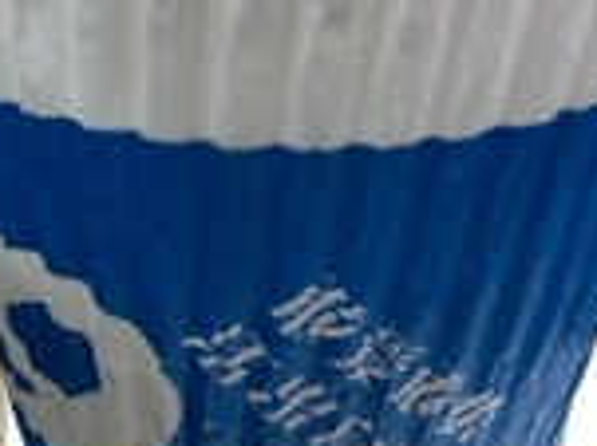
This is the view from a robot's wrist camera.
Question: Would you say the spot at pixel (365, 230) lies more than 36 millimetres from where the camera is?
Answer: Yes

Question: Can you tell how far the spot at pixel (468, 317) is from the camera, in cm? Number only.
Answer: 7.3

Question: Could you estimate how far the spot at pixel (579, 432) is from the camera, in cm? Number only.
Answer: 29.8

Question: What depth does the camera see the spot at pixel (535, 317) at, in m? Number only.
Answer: 0.077

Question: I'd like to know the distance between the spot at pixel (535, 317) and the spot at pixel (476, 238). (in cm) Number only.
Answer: 1.4

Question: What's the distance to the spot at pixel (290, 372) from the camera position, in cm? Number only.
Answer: 7.2

